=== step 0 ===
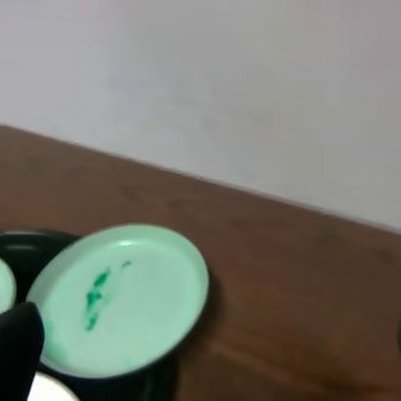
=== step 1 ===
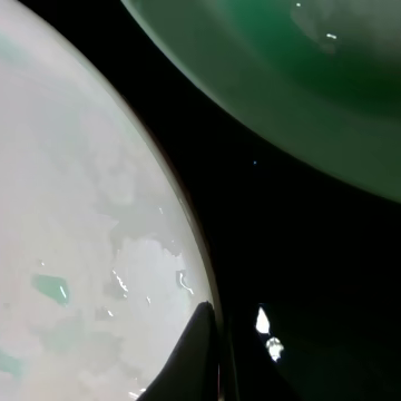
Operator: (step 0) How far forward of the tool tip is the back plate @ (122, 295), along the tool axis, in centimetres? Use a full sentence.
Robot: Ignoring sideways offset, the back plate @ (122, 295) is ahead of the fingertips along the approach axis by 23.6cm.
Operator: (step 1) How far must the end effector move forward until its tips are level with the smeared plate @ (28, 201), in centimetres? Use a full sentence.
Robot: The fingertips would come level with the smeared plate @ (28, 201) after a forward move of 3.8cm.
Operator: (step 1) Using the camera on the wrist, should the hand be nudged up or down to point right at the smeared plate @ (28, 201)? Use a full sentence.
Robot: The gripper, to aim squarely at the smeared plate @ (28, 201), must move in the image up.
